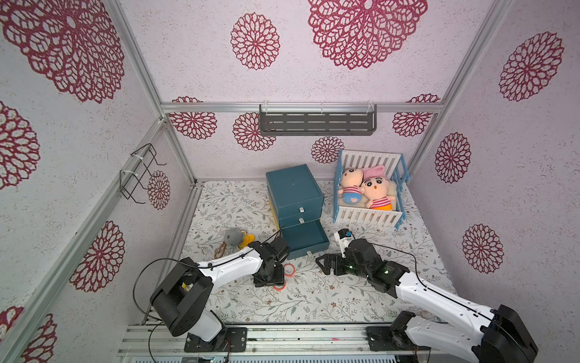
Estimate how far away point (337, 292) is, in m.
0.862
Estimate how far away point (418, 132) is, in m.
1.082
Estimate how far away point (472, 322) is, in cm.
43.7
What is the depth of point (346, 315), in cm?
80.7
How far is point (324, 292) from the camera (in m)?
0.861
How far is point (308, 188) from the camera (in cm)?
90.5
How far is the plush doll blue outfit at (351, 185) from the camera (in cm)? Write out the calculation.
Opposite edges: (349, 203), (353, 167)
Real size ≈ 17.1 cm
Size in pixels = √((353 - 349)² + (203 - 167)²) = 36 px
Focal length ≈ 220 px
Depth = focal length × real size / size in pixels = 220 × 17.1 / 36 = 104.5 cm
